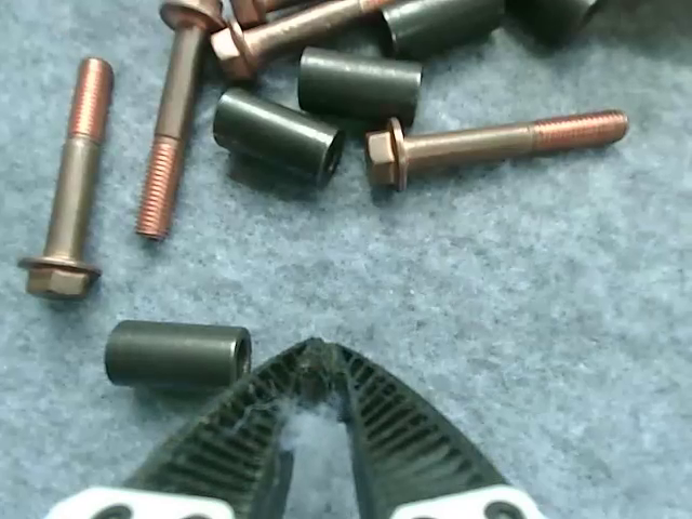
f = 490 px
In the actual world, the lone short black cylindrical sleeve at (178, 353) is how far from the spot at (147, 81) (cm)? No need to be exact.
about 9 cm
In the actual world, the spot at (296, 133) is how far from the spot at (507, 122) (cm)? No need to be exact.
about 6 cm
In the actual world, the spot at (87, 213) is how far from the spot at (529, 190) (cm)? No need to be exact.
about 13 cm
